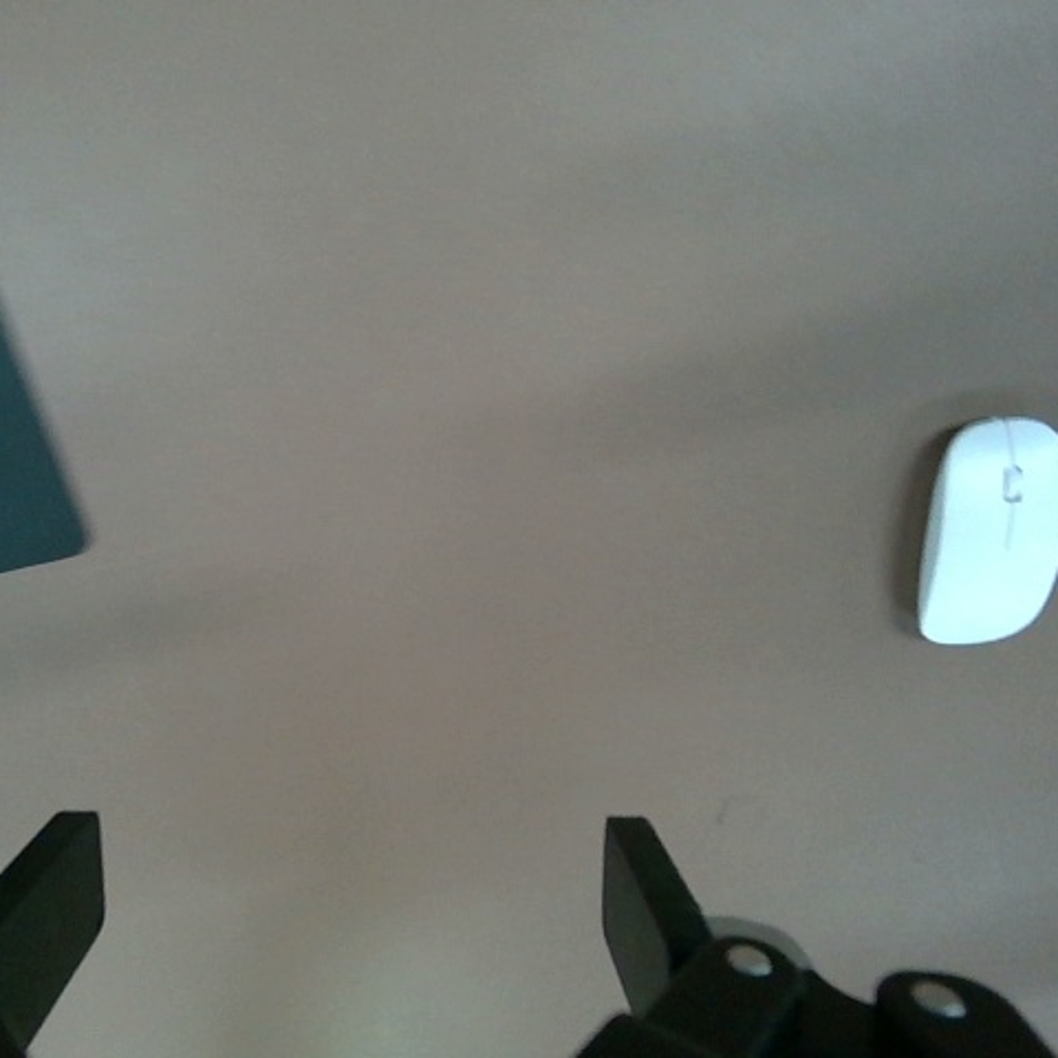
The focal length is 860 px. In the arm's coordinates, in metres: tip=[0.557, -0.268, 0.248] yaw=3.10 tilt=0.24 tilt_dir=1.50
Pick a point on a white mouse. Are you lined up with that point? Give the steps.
White mouse: at (999, 519)
Where the gripper would land: (386, 499)
Error right in the image ≈ 0.279 m
Error up in the image ≈ -0.006 m
Image right, in the arm's axes = (cos(yaw), sin(yaw)) = (cos(3.10), sin(3.10)) = (-0.999, 0.042)
Image up, in the arm's axes = (-sin(yaw), cos(yaw)) = (-0.042, -0.999)
Move = error right * image right + error up * image up = 0.279 * (-0.999, 0.042) + (-0.006) * (-0.042, -0.999) = (-0.278, 0.018) m
Target = tip + move = (0.557, -0.268) + (-0.278, 0.018) = (0.279, -0.250) m
Length of the move = sqrt((-0.278)^2 + 0.018^2) = 0.279 m
Lined up (within 0.02 m)? 0.279 >= 0.02, so no
